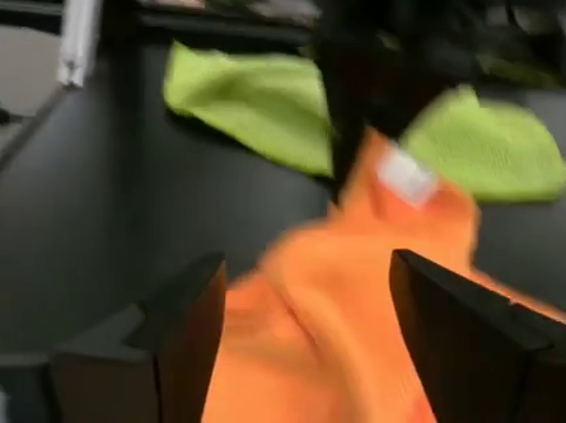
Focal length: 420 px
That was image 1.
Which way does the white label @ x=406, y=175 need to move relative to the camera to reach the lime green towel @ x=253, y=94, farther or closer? farther
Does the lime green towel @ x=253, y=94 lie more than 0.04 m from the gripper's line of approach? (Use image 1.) no
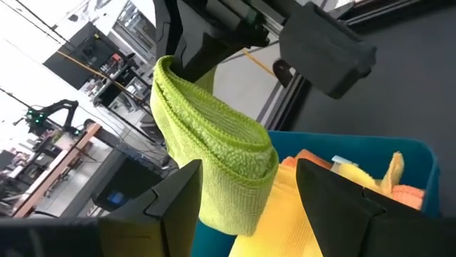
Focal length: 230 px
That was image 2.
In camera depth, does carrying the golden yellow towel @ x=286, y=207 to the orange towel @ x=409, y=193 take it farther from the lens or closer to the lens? closer
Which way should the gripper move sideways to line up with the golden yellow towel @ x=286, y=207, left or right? right
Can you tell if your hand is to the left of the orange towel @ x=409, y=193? yes
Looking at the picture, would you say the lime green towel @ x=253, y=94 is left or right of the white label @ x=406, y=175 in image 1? left
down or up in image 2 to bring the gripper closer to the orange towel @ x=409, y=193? down
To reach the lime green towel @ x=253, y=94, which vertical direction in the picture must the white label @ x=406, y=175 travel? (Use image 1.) up
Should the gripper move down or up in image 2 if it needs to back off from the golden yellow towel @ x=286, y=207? up
